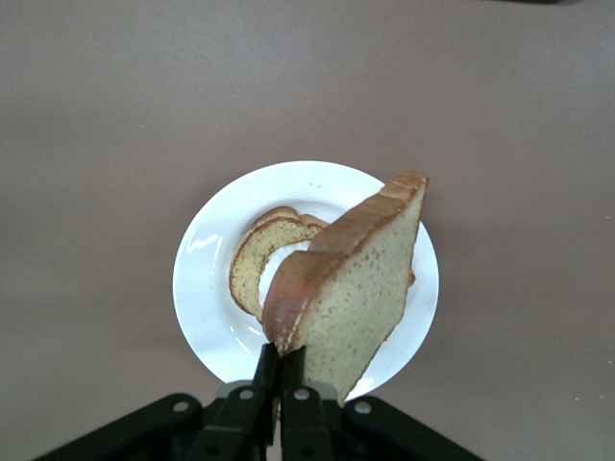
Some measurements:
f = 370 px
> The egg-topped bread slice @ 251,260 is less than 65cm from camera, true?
yes
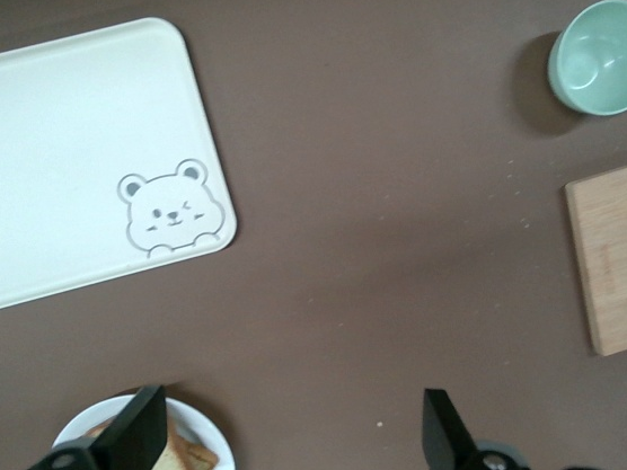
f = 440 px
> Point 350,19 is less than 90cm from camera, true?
yes
